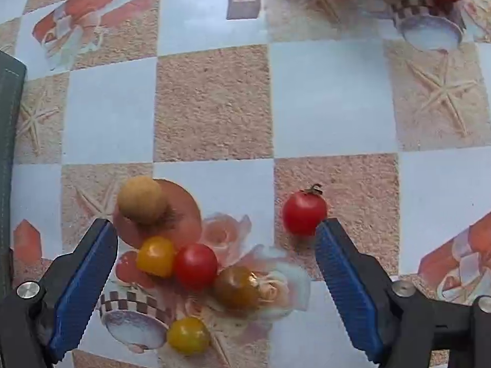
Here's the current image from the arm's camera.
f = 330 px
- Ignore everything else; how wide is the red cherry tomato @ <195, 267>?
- 21 mm.
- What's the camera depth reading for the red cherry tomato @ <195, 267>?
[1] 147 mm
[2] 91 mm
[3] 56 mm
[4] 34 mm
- [1] 147 mm
